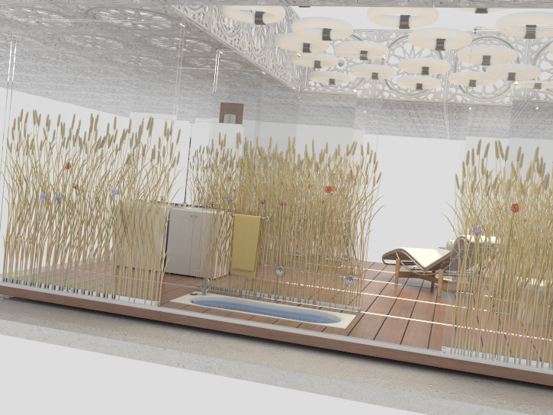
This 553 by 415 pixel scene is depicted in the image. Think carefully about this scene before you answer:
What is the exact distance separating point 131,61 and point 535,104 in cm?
349

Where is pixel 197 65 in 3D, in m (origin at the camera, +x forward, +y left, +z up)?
(9.61, 1.14, 2.04)

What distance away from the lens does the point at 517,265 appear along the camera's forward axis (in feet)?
17.6

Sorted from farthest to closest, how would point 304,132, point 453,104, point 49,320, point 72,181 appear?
point 453,104 > point 304,132 > point 72,181 > point 49,320

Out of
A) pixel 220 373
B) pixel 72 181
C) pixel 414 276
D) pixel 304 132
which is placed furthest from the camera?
pixel 414 276

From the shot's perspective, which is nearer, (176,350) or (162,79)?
(176,350)

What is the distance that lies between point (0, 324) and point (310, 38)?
4943 millimetres

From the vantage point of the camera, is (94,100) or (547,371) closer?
(547,371)

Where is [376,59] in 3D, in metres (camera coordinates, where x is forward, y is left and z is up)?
(6.85, -1.00, 1.50)

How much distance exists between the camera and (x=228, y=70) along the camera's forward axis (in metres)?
7.24

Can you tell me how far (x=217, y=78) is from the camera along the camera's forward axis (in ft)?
23.9

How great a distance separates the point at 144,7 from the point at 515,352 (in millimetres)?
4486

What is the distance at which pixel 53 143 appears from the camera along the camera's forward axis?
6.39 m

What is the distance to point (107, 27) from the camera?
6.23m

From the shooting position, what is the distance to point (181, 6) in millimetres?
6638

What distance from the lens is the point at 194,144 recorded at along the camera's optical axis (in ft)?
28.4

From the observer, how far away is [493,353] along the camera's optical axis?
17.8 feet

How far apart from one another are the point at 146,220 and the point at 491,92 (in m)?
3.15

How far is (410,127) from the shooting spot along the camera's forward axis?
642 inches

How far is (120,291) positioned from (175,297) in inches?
25.9

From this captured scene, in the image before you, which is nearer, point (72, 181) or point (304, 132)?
point (72, 181)

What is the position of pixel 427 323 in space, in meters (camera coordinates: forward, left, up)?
(6.70, -1.46, -1.13)

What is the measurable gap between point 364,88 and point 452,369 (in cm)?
286
